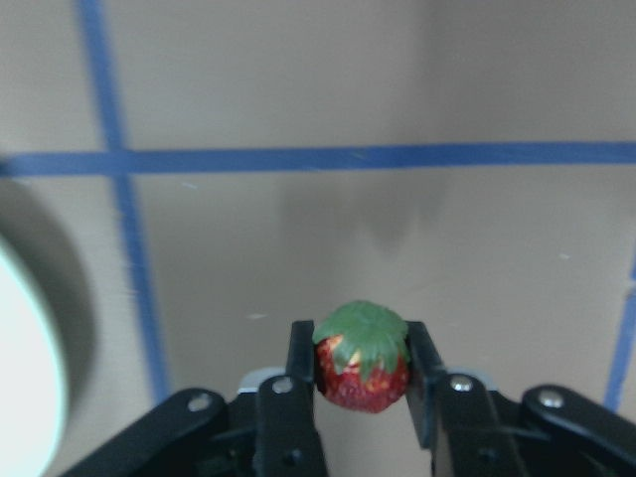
Compare the depth of the spot at pixel (292, 261) and the spot at pixel (103, 95). Which is farther? Answer in a sentence.
The spot at pixel (292, 261) is more distant.
Is the spot at pixel (609, 235) further back in the scene than the spot at pixel (50, 79)?
yes
how about the spot at pixel (266, 48), is it farther than 0.44 meters from the camera
no
Work out how far the spot at pixel (609, 235) is from the spot at pixel (103, 95). Use m. Answer in a sentence.
They're about 0.227 meters apart.
How far back from the lens is the spot at pixel (601, 23)? Use m. Tell me briefly.
0.184 meters from the camera.
Distance, the spot at pixel (50, 79) to the spot at pixel (402, 101)? Use m. Tell me briefly.
Around 0.137 meters.
quick q: the spot at pixel (402, 101) under 0.47 meters from the cam?
yes
